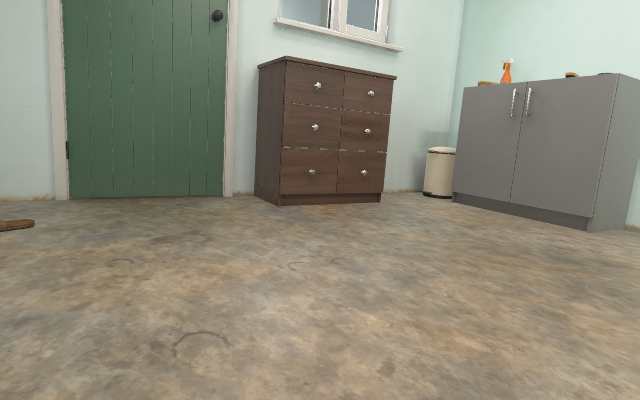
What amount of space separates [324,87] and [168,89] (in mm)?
852

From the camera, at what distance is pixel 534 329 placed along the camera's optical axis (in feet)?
2.81

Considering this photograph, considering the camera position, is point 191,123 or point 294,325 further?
point 191,123

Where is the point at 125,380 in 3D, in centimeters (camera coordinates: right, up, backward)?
(-30.3, -28.1, -59.2)

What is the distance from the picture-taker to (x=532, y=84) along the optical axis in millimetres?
2185

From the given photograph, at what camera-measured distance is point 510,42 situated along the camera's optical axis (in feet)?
8.98

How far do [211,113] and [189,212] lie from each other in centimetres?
68.6

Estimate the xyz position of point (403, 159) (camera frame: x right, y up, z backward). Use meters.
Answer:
(0.665, 0.323, -3.025)

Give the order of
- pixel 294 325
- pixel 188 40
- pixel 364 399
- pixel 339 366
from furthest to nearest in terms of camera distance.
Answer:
1. pixel 188 40
2. pixel 294 325
3. pixel 339 366
4. pixel 364 399

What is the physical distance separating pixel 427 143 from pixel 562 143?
116.7 centimetres

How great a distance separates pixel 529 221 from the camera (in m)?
2.19

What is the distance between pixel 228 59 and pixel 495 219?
1.79m

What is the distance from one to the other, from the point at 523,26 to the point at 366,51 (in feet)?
3.63

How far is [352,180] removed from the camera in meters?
2.32

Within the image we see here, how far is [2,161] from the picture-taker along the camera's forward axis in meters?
1.76

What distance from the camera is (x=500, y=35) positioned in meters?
2.80

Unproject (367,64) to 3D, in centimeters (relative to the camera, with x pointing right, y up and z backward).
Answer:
(33.7, 96.2, -269.5)

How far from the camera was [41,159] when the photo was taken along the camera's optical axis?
1.83m

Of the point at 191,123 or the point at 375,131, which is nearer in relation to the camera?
the point at 191,123

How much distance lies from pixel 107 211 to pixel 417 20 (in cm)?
247.6

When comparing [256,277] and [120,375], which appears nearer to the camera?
[120,375]

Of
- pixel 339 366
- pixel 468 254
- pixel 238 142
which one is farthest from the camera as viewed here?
pixel 238 142

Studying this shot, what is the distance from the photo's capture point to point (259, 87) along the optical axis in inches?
90.46
